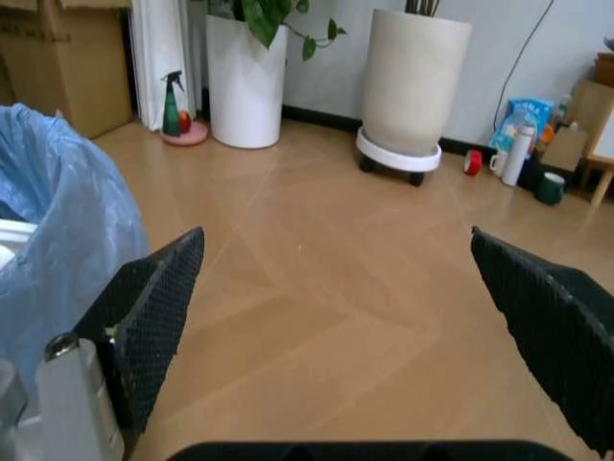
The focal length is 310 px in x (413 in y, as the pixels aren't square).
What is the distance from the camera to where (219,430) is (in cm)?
55.2

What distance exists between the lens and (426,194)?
4.480ft

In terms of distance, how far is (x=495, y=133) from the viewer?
1650mm

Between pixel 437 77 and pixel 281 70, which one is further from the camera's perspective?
pixel 281 70

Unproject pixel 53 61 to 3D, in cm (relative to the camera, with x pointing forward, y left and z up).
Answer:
(117.0, 95.7, 48.6)

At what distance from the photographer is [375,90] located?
1337 mm

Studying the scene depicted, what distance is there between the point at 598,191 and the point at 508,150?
415 mm

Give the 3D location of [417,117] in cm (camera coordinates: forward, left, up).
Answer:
(128.3, -46.9, 35.6)

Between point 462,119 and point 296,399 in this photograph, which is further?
point 462,119

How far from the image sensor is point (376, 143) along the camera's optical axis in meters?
1.40

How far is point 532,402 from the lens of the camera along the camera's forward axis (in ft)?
2.20

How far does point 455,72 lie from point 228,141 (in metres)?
1.01

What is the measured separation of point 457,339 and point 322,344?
1.132 feet

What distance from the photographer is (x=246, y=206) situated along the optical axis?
1116mm

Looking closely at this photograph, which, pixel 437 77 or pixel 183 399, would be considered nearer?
pixel 183 399

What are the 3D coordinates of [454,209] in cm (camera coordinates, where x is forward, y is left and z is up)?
(129.2, -62.4, 7.1)

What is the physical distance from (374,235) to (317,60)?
1.06m

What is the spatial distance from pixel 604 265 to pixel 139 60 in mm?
2002

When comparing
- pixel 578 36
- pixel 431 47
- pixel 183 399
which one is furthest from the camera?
pixel 578 36

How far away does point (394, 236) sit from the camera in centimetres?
108.8

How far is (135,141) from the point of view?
140.9 cm

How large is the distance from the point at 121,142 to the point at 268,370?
1160mm

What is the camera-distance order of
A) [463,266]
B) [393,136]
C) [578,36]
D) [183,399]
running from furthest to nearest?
1. [578,36]
2. [393,136]
3. [463,266]
4. [183,399]
